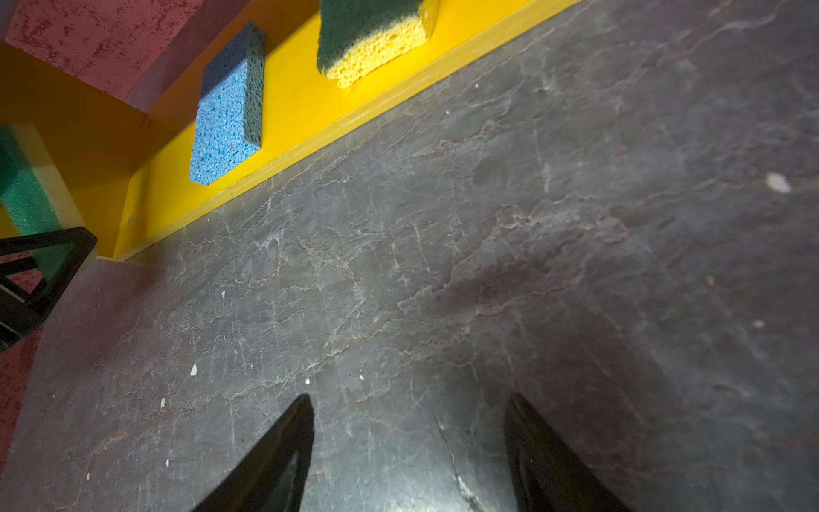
### the blue sponge near (228, 116) relative to the jaws, all three axes please
left by 140 mm, up by 75 mm, forward by 183 mm

### Measure how far the green sponge near (371, 30) is from the gripper's fingertips.
166 mm

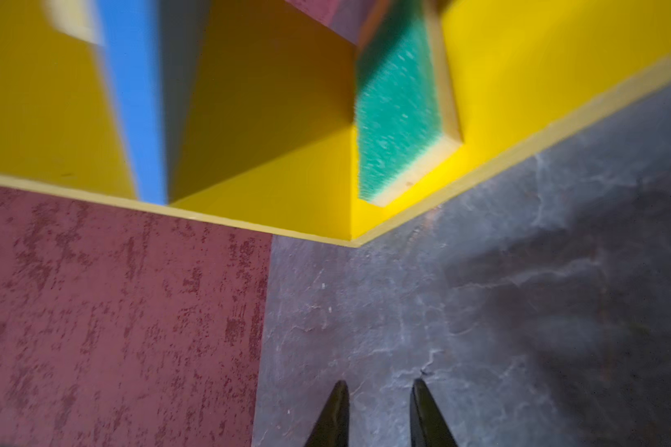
### the green sponge near (406, 114) relative to the jaws, all three axes please
right by 15 mm, up by 79 mm, forward by 98 mm

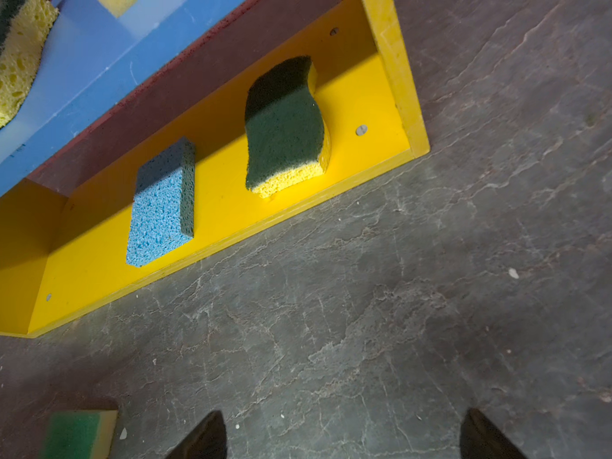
### the green sponge near (286, 128) relative to the jaws, all three axes please
left by 43 mm, up by 70 mm, forward by 190 mm

